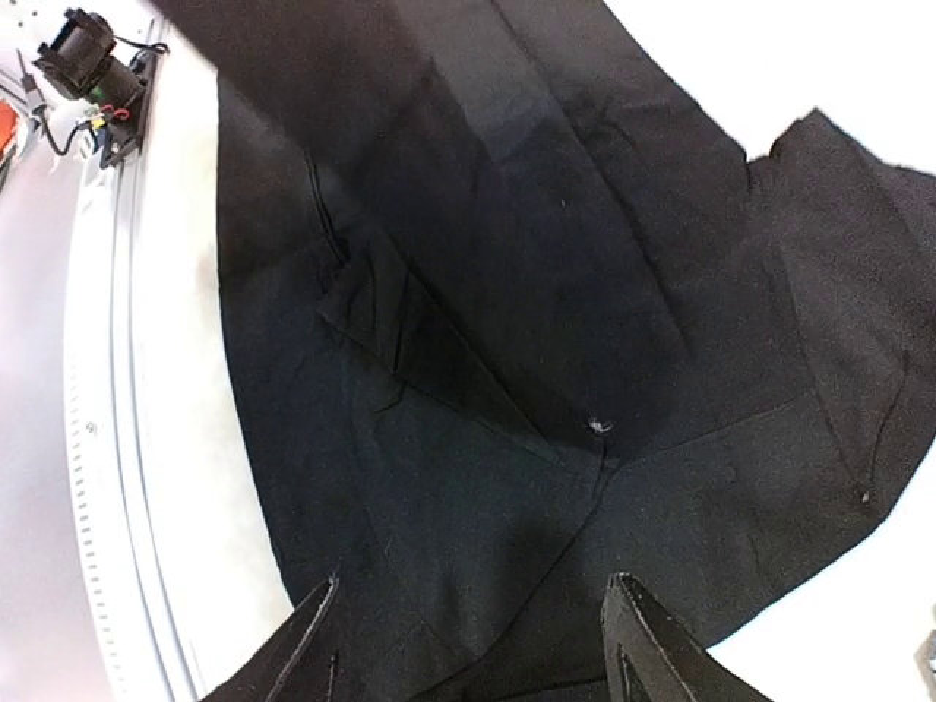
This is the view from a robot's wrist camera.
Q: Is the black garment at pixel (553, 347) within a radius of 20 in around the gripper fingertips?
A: yes
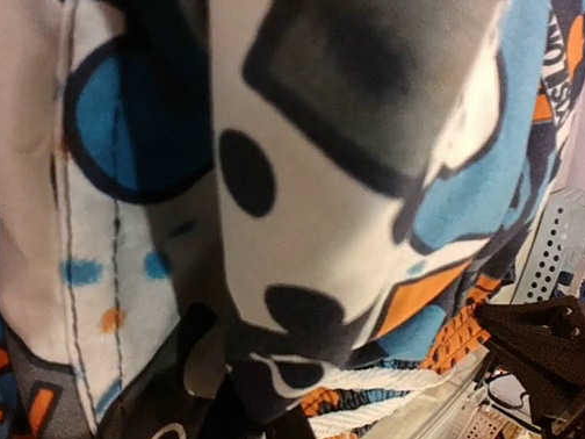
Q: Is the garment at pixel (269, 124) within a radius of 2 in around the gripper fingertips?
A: no
